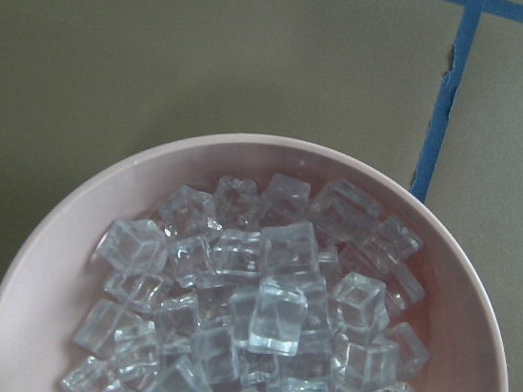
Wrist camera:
Is the width of the ice cube at (132, 245) small enough for fingers that open to 2cm? Answer: No.
I need the pink bowl at (50, 288) at the ice cube at (132, 245). Do I move it left or right in the picture? Answer: right
